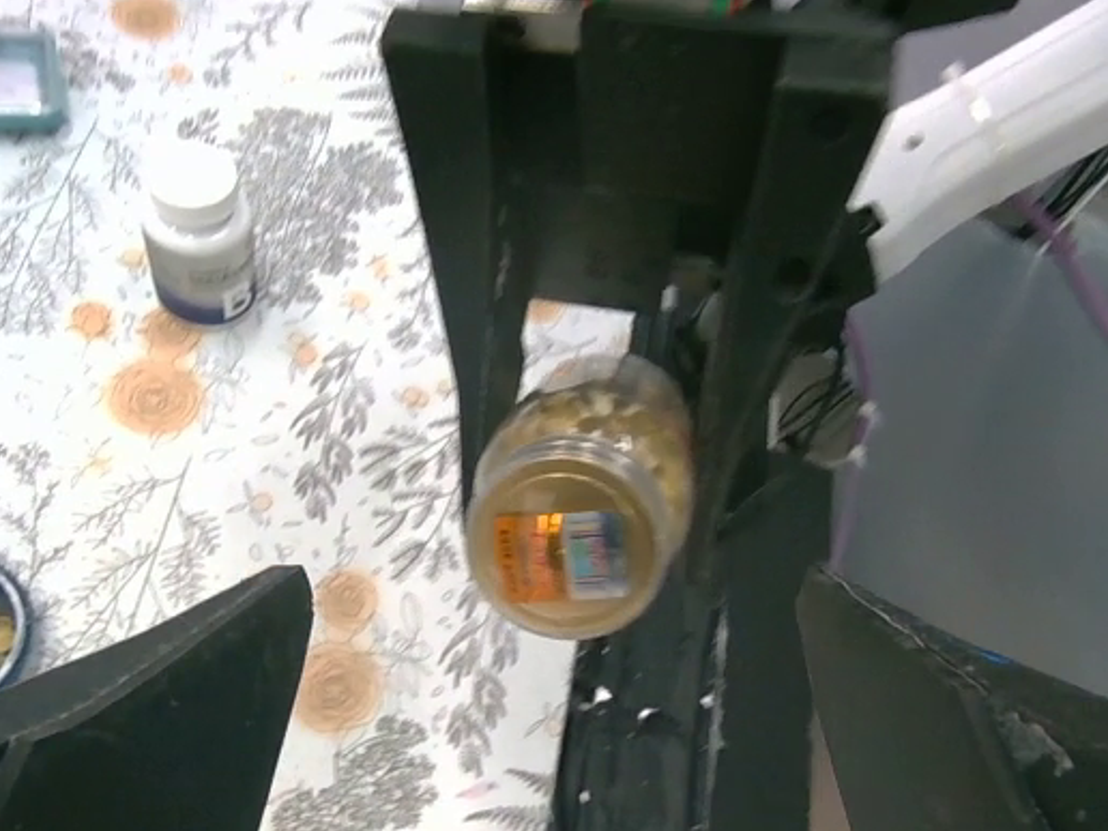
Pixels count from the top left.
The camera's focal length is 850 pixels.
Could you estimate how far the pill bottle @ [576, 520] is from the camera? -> Approx. 0.161 m
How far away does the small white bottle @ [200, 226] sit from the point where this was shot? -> Approx. 0.379 m
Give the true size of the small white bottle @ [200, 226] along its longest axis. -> Approx. 0.090 m
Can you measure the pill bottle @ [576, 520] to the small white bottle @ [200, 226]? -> Approx. 0.302 m
